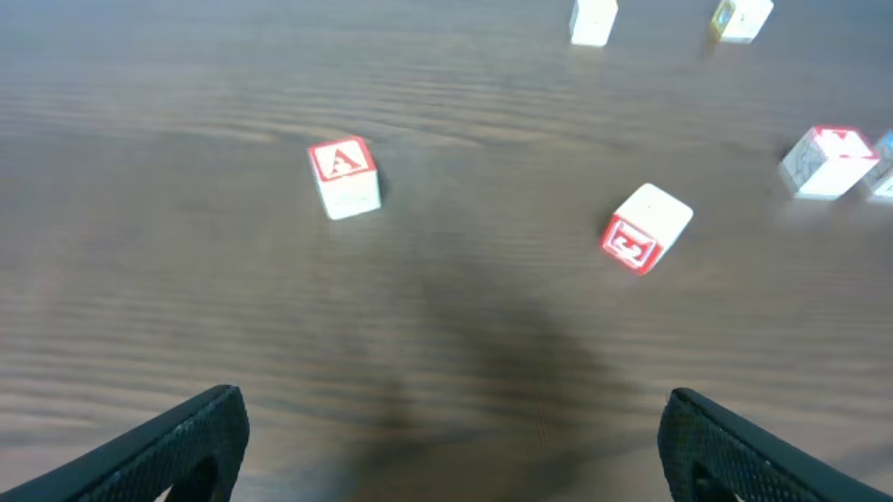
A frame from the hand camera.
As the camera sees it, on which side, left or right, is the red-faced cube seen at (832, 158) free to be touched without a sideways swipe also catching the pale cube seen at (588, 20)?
Right
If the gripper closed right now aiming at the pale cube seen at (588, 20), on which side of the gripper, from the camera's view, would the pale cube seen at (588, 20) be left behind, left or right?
Right
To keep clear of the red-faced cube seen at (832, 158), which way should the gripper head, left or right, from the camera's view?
Left
